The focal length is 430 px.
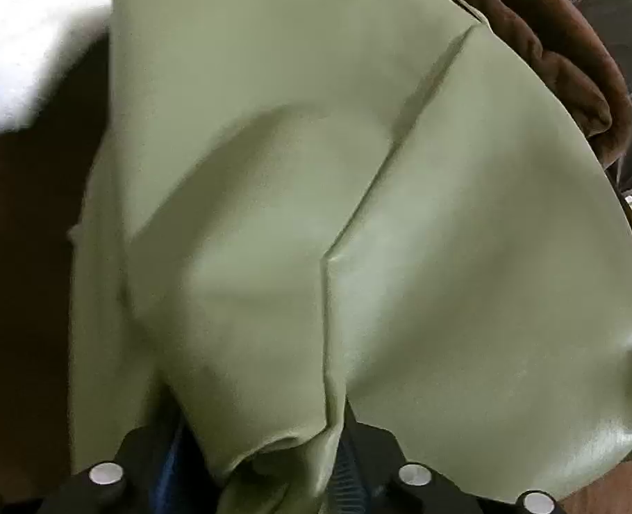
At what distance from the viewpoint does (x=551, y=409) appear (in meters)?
0.127

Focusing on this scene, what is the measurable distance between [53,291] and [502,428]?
0.185 m

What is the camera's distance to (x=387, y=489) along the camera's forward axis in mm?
74

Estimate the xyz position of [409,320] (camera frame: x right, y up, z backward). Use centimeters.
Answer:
(2.8, -1.9, -12.6)

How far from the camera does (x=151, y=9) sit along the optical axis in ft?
0.493

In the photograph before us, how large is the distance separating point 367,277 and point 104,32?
21.8cm

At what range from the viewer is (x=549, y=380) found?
5.15 inches

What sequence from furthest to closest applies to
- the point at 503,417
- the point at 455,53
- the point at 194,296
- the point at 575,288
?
1. the point at 455,53
2. the point at 575,288
3. the point at 503,417
4. the point at 194,296

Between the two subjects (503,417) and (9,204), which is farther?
(9,204)

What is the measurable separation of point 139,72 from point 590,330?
0.639 ft

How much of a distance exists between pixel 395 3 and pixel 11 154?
0.694 ft

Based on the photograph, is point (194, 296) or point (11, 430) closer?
point (194, 296)

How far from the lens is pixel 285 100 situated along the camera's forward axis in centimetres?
14.2

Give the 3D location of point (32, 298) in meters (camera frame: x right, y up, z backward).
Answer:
(-0.122, -0.016, -0.156)

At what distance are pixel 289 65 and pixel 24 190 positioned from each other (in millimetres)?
138

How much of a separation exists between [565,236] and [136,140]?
0.554ft

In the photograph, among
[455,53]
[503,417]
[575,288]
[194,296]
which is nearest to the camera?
[194,296]

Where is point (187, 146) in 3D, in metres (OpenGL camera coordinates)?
(-0.039, 0.035, -0.126)

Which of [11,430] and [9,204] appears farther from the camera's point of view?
[9,204]

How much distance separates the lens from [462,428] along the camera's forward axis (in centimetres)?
11.9

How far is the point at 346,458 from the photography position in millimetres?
85

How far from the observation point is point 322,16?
0.174 m

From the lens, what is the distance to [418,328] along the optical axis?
0.414 ft
